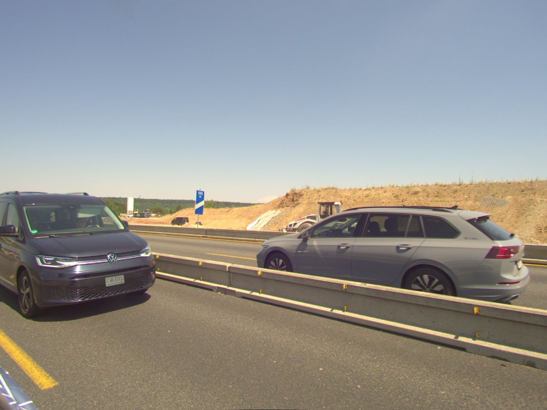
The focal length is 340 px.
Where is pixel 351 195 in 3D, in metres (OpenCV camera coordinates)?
(10.36, -1.19, 45.51)

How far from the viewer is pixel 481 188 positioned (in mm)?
36156

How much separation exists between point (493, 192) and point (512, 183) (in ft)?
7.32

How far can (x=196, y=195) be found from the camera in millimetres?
20849

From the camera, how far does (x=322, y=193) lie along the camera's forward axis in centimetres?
4936

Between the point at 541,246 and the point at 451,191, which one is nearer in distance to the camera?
the point at 541,246

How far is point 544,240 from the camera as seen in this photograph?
4.10 m

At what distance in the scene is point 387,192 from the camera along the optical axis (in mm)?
42741

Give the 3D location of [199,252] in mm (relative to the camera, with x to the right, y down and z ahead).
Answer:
(-2562, 1589, 11779)

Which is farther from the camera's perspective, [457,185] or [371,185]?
[371,185]

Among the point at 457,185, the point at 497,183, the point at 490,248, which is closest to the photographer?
the point at 490,248

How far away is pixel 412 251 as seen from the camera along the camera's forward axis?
483 centimetres

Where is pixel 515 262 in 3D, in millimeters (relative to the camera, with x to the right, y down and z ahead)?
(2854, 660, 4070)

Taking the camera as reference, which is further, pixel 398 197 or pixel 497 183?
pixel 398 197

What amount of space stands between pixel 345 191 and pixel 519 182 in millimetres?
19310

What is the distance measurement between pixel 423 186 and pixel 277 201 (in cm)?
3170

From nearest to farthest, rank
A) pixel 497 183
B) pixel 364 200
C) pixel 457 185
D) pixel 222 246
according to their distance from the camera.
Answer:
pixel 222 246 < pixel 497 183 < pixel 457 185 < pixel 364 200

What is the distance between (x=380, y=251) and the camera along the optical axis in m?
5.14

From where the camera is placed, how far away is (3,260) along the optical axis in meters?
5.84

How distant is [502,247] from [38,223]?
857cm

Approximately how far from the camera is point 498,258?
419 centimetres

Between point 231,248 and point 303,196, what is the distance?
38463mm

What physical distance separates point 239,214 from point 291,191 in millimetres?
19122
